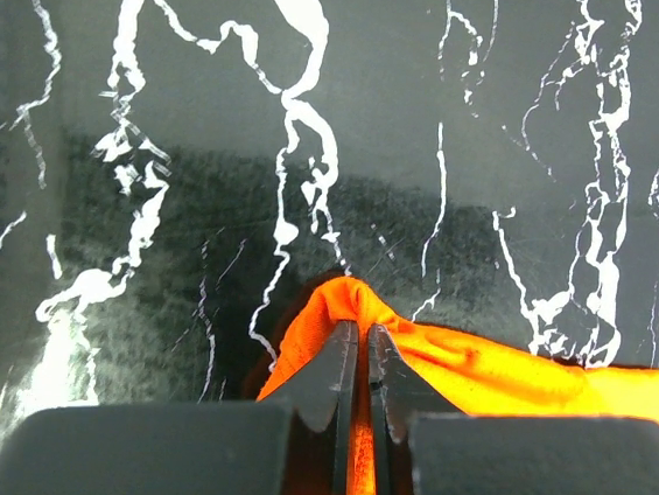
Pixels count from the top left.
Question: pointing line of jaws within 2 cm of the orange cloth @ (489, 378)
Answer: no

